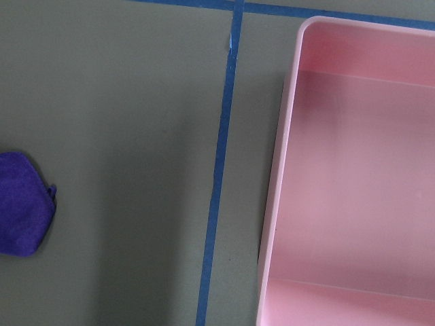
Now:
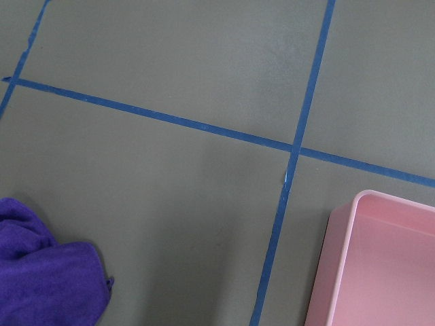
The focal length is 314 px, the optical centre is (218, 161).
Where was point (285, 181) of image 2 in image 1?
[231, 47]
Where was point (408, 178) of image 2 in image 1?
[371, 22]
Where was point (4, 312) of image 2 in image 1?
out of view
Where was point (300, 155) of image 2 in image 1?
[244, 13]
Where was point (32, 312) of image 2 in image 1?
out of view
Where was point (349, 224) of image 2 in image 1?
[295, 62]
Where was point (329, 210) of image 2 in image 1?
[283, 73]
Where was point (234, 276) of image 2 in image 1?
[186, 162]
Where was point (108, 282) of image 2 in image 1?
[49, 190]
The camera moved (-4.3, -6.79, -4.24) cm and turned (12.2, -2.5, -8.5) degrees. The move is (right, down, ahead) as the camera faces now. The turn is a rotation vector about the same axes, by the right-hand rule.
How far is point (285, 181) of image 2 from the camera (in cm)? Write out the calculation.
In image 1: (231, 47)
Lens distortion: small
Corrected for the turn = (231, 47) rotated by (-12.2, 2.5, 8.5) degrees = (255, 122)
Shift in y = 122 − 181 = -59 px
Pixels from centre = 122 − 161 = -39 px
Depth = (focal length × move down − pixels from centre × move ahead) / shift = (314 × (-6.79) − (-39) × (-4.24)) / (-59) = (-2132.06 − 165.36) / (-59) = -2297.42 / (-59) = 38.9 cm
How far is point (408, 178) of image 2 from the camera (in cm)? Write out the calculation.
In image 1: (371, 22)
Lens distortion: small
Corrected for the turn = (371, 22) rotated by (-12.2, 2.5, 8.5) degrees = (392, 117)
Shift in y = 117 − 178 = -61 px
Pixels from centre = 117 − 161 = -44 px
Depth = (focal length × move down − pixels from centre × move ahead) / shift = (314 × (-6.79) − (-44) × (-4.24)) / (-61) = (-2132.06 − 186.56) / (-61) = -2318.62 / (-61) = 38.0 cm
